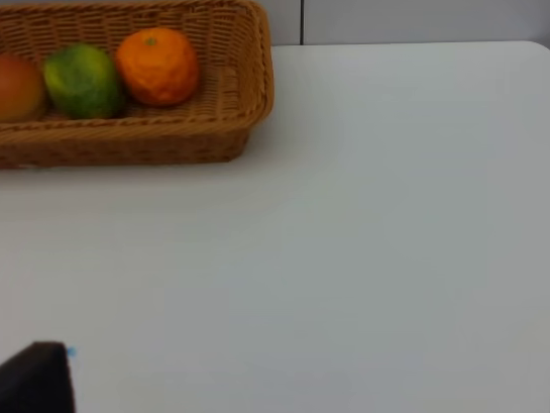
> Does the surface at [341, 13] appear deeper in the image than the surface at [449, 383]? Yes or no?
Yes.
> Does the surface at [36, 364] appear deeper in the image than the surface at [478, 73]? Yes or no?
No.
> Does the surface at [339, 404] appear deeper in the image than the surface at [226, 49]? Yes or no?
No.
> Is the separation between the surface at [2, 56] and the camera under 0.27 metres? Yes or no?
No.
